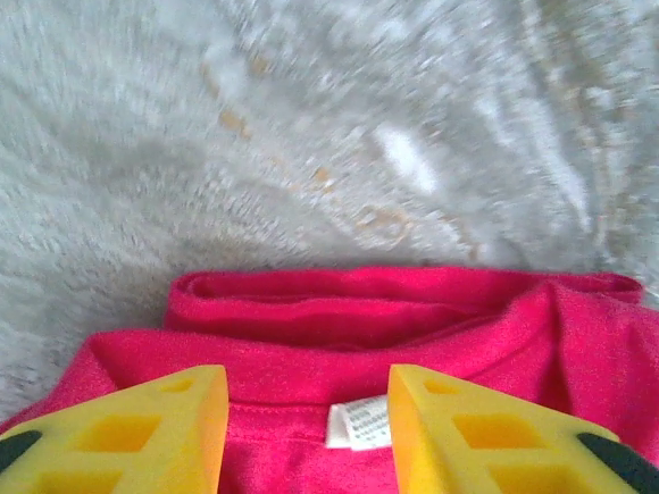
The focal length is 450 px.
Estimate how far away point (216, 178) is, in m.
0.137
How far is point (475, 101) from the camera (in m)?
0.164
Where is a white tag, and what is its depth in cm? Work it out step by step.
Location: (357, 423)
Endpoints: (354, 401), (359, 450)
Span in the image = √((359 − 354)² + (450 − 401)²) = 49 px
Physical span ≈ 1.5 cm
Depth = focal length × physical span ÷ span in the image = 450 × 1.5 ÷ 49 = 13.8 cm
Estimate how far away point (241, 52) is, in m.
0.133
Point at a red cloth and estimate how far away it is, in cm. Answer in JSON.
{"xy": [307, 341], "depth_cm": 14.2}
